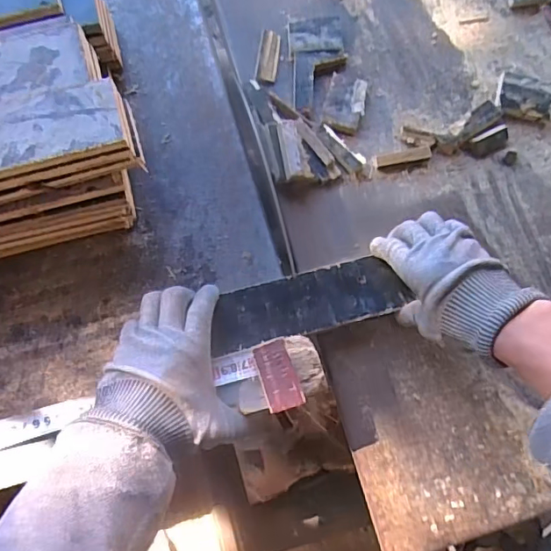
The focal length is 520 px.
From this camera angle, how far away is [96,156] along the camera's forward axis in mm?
438

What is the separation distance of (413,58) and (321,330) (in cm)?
34.4

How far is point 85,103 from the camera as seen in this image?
0.436 metres

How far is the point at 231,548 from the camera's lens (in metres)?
0.526

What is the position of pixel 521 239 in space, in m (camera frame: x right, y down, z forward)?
(0.266, -0.039, 0.559)

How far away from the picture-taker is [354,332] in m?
0.534

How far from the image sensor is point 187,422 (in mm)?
422

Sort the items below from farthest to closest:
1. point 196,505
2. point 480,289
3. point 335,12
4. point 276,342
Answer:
1. point 335,12
2. point 196,505
3. point 276,342
4. point 480,289

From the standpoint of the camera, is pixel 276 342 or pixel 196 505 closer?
pixel 276 342

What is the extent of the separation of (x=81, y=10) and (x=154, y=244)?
0.251 meters

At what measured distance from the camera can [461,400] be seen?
523 millimetres

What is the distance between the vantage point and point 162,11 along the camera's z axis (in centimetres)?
60.7

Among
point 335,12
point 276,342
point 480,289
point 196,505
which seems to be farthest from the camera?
point 335,12

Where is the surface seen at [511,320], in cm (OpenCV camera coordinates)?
(18.3, 3.5, 40.2)

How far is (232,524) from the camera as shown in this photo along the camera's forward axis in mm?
535

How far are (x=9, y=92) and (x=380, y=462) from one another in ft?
1.568

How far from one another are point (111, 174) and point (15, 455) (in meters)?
0.262

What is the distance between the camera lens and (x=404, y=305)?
510 mm

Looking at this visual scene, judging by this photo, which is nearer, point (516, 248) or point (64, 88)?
point (64, 88)

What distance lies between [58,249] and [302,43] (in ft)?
1.166

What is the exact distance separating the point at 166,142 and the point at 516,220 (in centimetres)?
39.4

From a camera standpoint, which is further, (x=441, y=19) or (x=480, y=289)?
(x=441, y=19)

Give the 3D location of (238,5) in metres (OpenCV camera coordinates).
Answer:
(-0.044, -0.321, 0.616)
